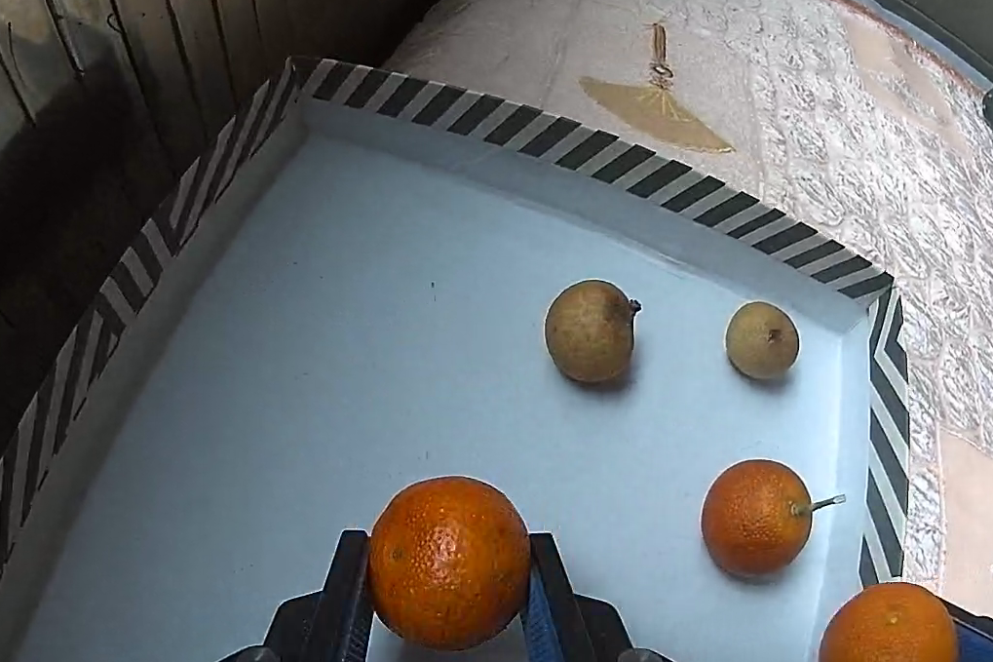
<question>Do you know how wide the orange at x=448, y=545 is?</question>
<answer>around 1.2 inches</answer>
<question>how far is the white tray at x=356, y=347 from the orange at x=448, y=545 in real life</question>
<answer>around 3.4 inches</answer>
